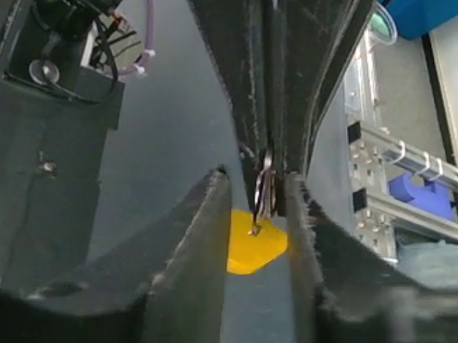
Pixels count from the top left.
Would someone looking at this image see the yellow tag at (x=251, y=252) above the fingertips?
no
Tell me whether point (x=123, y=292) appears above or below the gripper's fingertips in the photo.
below
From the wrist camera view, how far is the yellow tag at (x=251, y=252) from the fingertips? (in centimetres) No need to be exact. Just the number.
2
